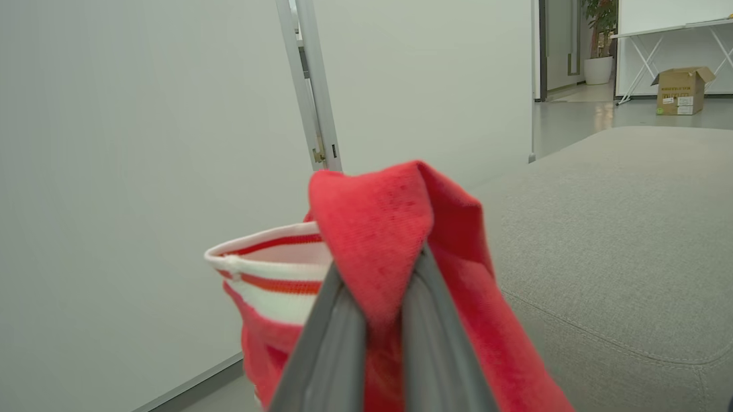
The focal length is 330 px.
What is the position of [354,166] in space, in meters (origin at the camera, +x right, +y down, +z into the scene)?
(-0.031, -0.108, 0.902)

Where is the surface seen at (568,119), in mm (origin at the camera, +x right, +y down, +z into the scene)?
(1913, -817, 3005)

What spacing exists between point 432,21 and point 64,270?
108.0 centimetres

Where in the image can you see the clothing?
[379, 211]

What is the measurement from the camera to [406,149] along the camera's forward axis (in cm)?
100.0

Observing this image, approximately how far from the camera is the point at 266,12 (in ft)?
2.321

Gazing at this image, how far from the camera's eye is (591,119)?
2911mm

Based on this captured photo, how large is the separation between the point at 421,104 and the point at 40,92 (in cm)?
86.4

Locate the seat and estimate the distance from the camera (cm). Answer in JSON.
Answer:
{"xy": [648, 225], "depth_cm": 50.2}

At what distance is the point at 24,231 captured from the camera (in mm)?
551

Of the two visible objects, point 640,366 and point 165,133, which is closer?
point 640,366

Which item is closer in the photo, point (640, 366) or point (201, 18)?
point (640, 366)

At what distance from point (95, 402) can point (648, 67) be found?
4581 mm

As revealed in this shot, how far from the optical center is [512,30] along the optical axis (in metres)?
1.169

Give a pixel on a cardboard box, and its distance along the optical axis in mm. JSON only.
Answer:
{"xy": [681, 89], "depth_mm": 2498}

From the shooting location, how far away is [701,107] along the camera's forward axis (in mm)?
2572

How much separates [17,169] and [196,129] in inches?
11.71

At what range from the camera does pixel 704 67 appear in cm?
250.3

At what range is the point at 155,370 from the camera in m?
0.716

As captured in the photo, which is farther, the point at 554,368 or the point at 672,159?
the point at 672,159
